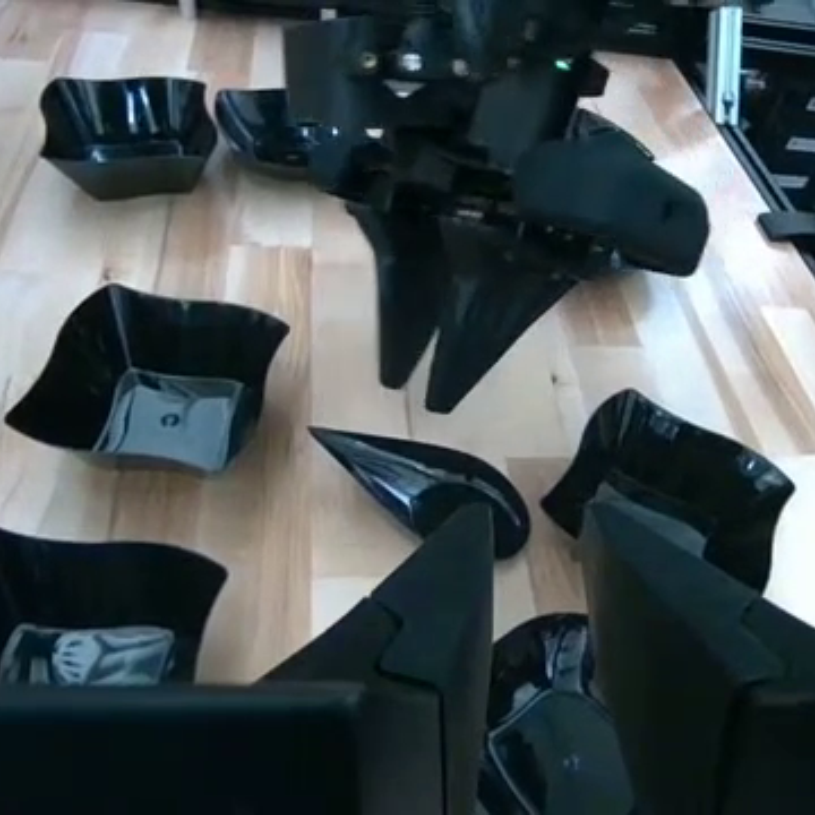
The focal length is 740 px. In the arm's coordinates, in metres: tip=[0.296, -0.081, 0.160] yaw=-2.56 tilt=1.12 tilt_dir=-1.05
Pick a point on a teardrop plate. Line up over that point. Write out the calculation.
Teardrop plate: pixel (426, 481)
Spot straight below the gripper: below the image
Error right in the image ≈ -0.014 m
Error up in the image ≈ 0.126 m
Image right, in the arm's axes = (cos(yaw), sin(yaw)) = (cos(-2.56), sin(-2.56)) = (-0.836, -0.549)
Image up, in the arm's axes = (-sin(yaw), cos(yaw)) = (0.549, -0.836)
Move = error right · image right + error up · image up = -0.014 · (-0.836, -0.549) + 0.126 · (0.549, -0.836) = (0.081, -0.098) m
Goal = tip + move = (0.296, -0.081) + (0.081, -0.098) = (0.377, -0.179) m
Length of the move = √(0.081² + (-0.098)²) = 0.127 m
Lined up before moving (within 0.02 m)? 0.127 ≥ 0.02, so no
